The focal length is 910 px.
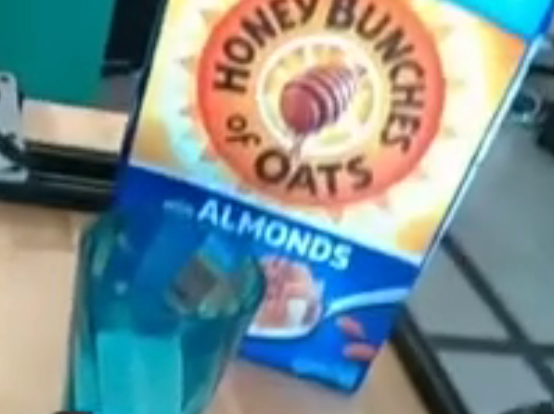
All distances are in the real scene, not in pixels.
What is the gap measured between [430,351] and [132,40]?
2349 millimetres

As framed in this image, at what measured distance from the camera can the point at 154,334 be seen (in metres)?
0.391

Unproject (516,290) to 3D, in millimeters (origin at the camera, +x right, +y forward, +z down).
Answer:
(689, 2659, 247)

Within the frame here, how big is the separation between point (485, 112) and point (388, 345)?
9.29 inches

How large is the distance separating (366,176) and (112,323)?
219 millimetres

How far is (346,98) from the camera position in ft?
1.763

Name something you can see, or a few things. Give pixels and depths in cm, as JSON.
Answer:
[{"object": "cereal box", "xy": [343, 90], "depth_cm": 53.6}]

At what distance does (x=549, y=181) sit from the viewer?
345.7 centimetres

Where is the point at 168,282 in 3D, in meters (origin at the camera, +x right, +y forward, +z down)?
(-0.057, 0.466, 0.039)

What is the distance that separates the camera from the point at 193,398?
1.381 ft

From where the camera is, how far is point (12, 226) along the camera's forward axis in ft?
2.219

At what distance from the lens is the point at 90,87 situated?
196.3 cm

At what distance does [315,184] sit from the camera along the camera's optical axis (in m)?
0.565

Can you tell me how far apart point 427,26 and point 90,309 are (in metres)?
0.246

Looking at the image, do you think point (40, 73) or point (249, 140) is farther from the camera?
point (40, 73)

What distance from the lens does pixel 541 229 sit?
10.098 feet

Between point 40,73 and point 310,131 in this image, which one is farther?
point 40,73
